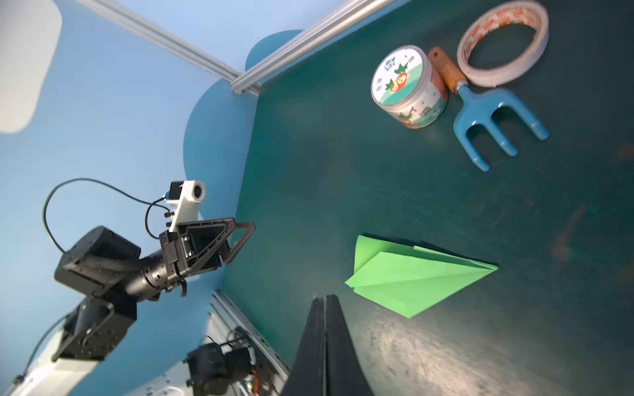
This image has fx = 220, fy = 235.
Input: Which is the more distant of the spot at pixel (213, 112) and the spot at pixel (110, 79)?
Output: The spot at pixel (213, 112).
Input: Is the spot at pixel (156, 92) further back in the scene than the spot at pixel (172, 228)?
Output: Yes.
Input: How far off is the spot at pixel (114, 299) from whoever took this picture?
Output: Around 312 mm.
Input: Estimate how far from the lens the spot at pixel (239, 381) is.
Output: Around 519 mm.
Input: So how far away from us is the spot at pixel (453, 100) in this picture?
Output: Around 331 mm.
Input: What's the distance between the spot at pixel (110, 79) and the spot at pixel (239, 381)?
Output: Around 801 mm.
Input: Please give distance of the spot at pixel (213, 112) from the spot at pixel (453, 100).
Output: Around 719 mm.
